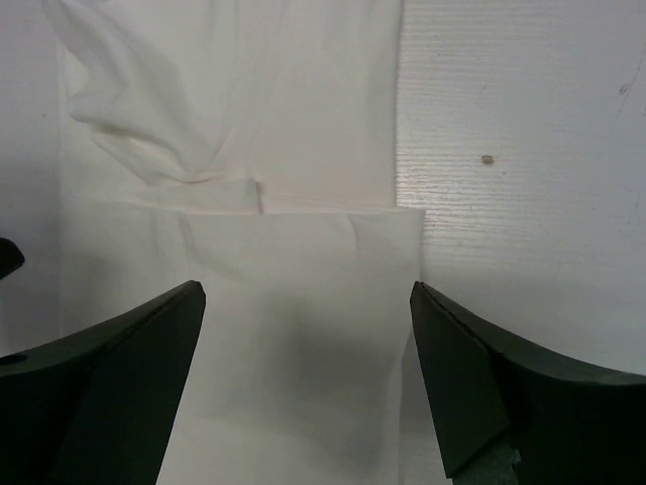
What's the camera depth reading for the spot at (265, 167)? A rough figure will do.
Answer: 235 mm
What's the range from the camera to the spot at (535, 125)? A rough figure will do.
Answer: 207 mm
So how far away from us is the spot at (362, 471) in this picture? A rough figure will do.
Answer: 224 mm
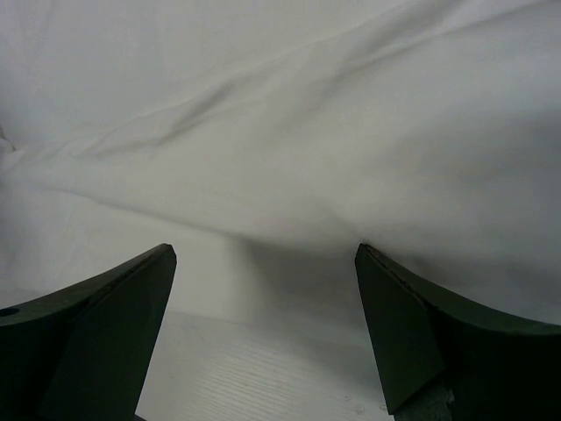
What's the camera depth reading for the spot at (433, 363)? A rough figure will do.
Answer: 79 mm
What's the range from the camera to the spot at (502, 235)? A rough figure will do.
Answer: 118 mm
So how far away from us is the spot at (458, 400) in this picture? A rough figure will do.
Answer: 71 mm
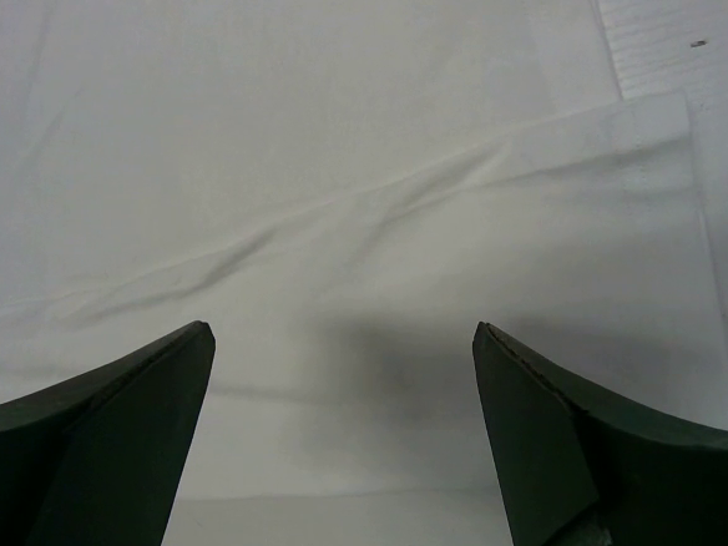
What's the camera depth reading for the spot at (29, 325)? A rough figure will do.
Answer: 287 mm
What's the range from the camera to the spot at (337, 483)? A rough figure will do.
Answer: 235 mm
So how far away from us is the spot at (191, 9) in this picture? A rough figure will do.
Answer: 217 mm
